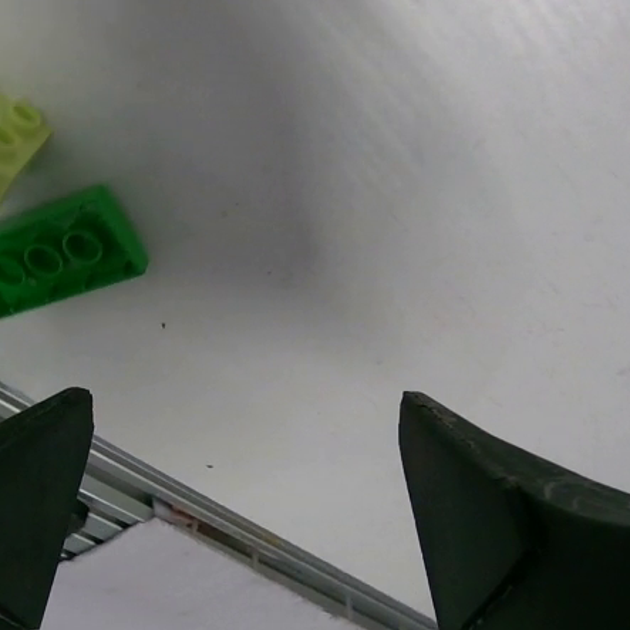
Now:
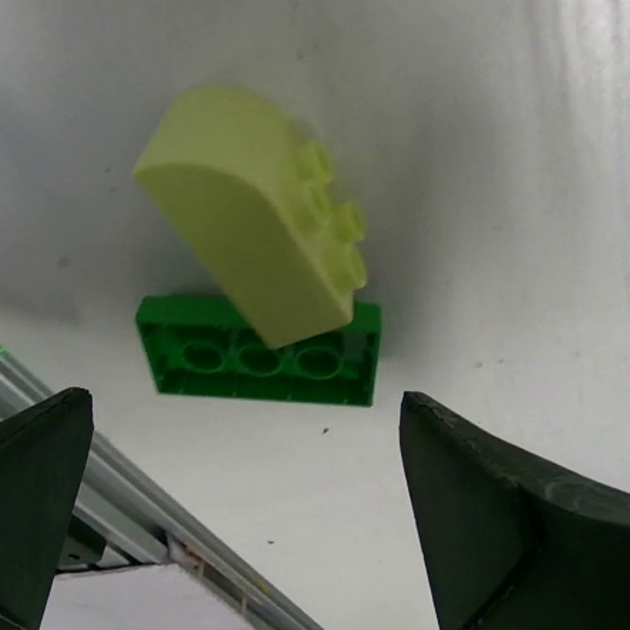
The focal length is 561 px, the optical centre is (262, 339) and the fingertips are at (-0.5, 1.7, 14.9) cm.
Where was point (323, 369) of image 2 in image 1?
[89, 253]
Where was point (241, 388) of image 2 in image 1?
[49, 293]
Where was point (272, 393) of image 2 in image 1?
[71, 288]
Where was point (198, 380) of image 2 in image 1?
[18, 296]
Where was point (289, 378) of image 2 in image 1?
[77, 271]
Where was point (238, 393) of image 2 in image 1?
[49, 298]
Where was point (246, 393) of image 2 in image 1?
[54, 295]
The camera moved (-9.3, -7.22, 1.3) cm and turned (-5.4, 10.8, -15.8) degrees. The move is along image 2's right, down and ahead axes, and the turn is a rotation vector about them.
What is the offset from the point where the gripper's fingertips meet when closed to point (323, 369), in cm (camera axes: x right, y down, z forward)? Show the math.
In image 1: (89, 253)
Lens distortion: small
Without the rotation = (89, 253) rotated by (5.4, -10.8, 15.8) degrees = (2, 125)
Disparity in x = 2 - 323 = -321 px
Pixels from centre = 2 - 262 = -260 px
Depth = (focal length * move right - pixels from centre * move ahead) / disparity = (561 * (-9.3) - (-260) * 1.3) / (-321) = (-5217.3 - (-338)) / (-321) = -4879.3 / (-321) = 15.2 cm
Right of the camera = (x - centre x) * depth / focal length = (323 - 262) * 15.2 / 561 = 1.7 cm
Down from the camera = (y - centre y) * depth / focal length = (369 - 339) * 15.2 / 561 = 0.8 cm
From the fingertips = (right, down, depth) - fingertips = (1.7, 0.8, 15.2) - (-0.5, 1.7, 14.9) = (2.2, -0.9, 0.3) cm
Between the fingers? maybe
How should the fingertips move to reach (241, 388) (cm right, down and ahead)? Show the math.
In image 1: (49, 293)
Lens distortion: small
Without the rotation = (49, 293) rotated by (5.4, -10.8, 15.8) degrees = (-55, 154)
Disparity in x = -55 - 241 = -296 px
Pixels from centre = -55 - 262 = -317 px
Depth = (focal length * move right - pixels from centre * move ahead) / disparity = (561 * (-9.3) - (-317) * 1.3) / (-296) = (-5217.3 - (-412.1)) / (-296) = -4805.2 / (-296) = 16.2 cm
Right of the camera = (x - centre x) * depth / focal length = (241 - 262) * 16.2 / 561 = -0.6 cm
Down from the camera = (y - centre y) * depth / focal length = (388 - 339) * 16.2 / 561 = 1.4 cm
From the fingertips = (right, down, depth) - fingertips = (-0.6, 1.4, 16.2) - (-0.5, 1.7, 14.9) = (-0.1, -0.3, 1.3) cm
Between the fingers? maybe
